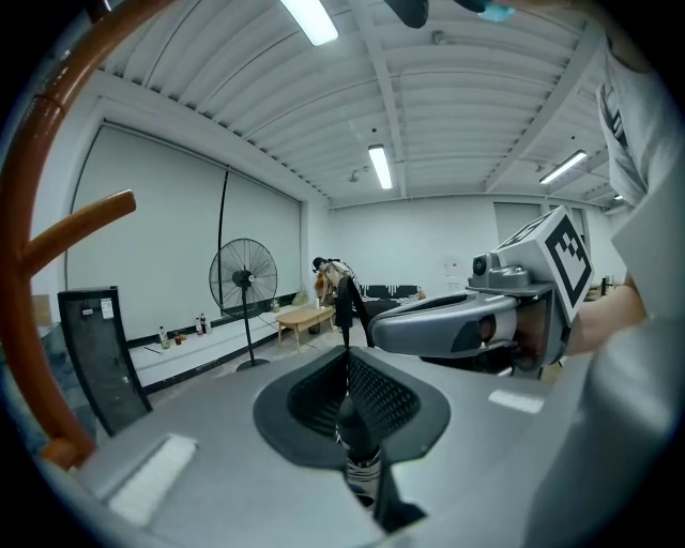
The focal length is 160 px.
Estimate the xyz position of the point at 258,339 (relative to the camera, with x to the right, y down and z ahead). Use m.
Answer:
(-1.209, 0.939, 2.008)

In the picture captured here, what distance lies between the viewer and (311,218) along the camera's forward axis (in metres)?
3.236

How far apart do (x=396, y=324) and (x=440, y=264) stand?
3.491 metres

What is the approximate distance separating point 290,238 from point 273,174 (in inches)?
45.82

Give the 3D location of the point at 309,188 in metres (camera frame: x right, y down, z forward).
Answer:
(-0.726, -1.743, 3.084)

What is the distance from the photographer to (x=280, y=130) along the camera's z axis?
156.3cm

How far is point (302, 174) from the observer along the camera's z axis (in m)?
2.673

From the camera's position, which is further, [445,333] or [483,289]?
[483,289]

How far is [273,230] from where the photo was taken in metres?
2.554

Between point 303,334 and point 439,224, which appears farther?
point 439,224

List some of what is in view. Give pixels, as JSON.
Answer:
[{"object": "umbrella", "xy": [362, 435]}]

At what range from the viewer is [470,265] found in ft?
9.095

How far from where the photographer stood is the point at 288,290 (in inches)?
113.17

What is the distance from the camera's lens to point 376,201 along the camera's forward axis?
134.21 inches

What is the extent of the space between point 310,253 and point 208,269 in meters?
1.899

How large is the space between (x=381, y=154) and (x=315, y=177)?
1.549 meters

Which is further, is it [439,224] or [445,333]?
[439,224]

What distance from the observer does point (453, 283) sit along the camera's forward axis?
113.93 inches
